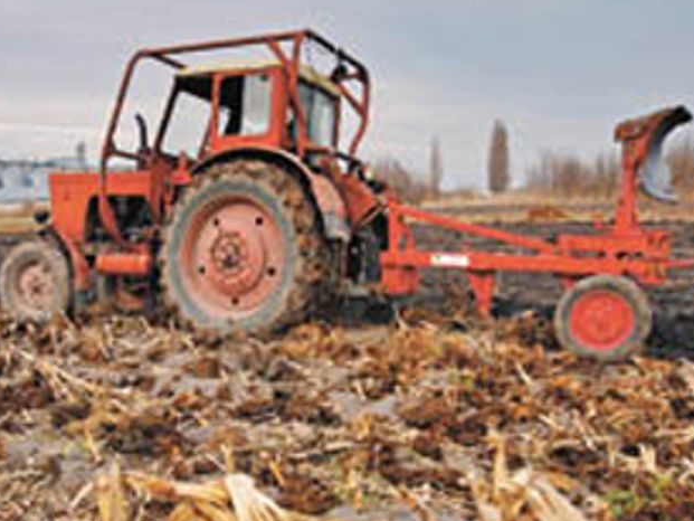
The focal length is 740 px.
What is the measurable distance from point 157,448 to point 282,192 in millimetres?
2820

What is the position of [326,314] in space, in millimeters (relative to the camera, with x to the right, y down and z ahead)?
(-201, 481, 6591)

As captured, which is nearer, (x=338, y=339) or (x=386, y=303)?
(x=338, y=339)

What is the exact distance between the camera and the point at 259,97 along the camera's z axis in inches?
248

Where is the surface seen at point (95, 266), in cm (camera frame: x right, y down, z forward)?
(-235, 6, 662)

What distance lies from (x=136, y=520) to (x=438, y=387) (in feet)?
7.91

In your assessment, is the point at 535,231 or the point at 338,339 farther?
the point at 535,231

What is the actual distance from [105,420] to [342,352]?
6.91ft

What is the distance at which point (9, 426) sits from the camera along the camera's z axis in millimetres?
3750

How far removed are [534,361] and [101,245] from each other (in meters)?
3.97

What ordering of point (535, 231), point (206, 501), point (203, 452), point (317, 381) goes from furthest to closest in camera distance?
1. point (535, 231)
2. point (317, 381)
3. point (203, 452)
4. point (206, 501)

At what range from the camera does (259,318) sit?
5987 millimetres

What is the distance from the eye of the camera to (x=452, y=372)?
486 centimetres

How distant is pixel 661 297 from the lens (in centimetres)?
884

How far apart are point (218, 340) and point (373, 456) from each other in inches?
102

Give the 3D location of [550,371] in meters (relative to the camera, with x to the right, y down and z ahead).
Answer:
(1.28, 0.72, 5.05)

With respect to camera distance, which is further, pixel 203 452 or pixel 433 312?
pixel 433 312

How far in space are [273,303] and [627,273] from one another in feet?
8.69

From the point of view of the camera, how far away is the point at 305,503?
290 cm

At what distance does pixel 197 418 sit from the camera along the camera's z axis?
13.2 feet

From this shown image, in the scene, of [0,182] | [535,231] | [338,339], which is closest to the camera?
[338,339]

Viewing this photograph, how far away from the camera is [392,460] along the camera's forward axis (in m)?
3.38

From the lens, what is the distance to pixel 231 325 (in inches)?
238
